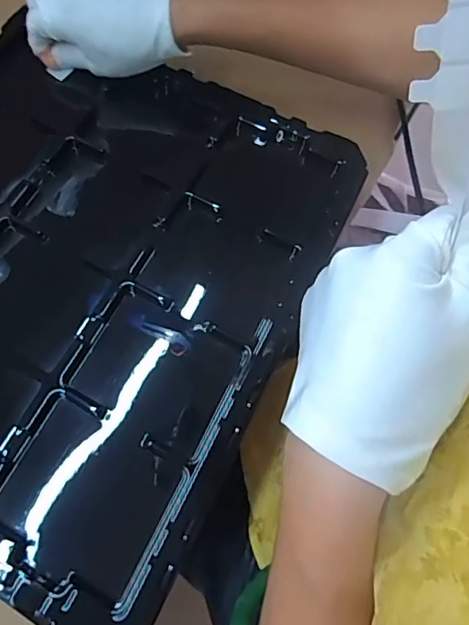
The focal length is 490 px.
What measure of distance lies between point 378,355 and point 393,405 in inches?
0.79

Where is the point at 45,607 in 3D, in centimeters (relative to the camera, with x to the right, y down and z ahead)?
(-10.2, 15.3, 28.3)

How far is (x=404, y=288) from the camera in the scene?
0.210m

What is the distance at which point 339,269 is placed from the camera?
0.233m

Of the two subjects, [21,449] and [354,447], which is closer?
[354,447]

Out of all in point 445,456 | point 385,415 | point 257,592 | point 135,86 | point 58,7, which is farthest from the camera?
point 135,86

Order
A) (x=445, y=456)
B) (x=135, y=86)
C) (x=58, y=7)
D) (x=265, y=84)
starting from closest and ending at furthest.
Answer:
(x=445, y=456) < (x=58, y=7) < (x=135, y=86) < (x=265, y=84)

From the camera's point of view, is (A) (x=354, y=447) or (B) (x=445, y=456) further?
(B) (x=445, y=456)

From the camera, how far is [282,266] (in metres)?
0.384

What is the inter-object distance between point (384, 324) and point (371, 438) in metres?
0.046

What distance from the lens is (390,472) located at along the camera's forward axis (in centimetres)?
21.5

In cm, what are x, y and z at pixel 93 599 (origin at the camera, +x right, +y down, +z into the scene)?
(-7.8, 15.1, 29.1)

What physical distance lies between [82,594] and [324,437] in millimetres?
172

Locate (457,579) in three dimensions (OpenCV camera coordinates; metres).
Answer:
(0.083, 0.097, 0.215)

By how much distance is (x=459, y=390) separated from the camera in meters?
0.216

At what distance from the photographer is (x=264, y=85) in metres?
0.460

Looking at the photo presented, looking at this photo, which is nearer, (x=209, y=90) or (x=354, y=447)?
(x=354, y=447)

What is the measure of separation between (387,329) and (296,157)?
230 mm

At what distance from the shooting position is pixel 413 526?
9.30 inches

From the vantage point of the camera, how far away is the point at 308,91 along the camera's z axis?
459mm

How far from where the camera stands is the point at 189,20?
33.9 cm

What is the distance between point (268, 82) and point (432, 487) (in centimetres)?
37.3

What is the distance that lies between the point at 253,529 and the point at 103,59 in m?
0.414
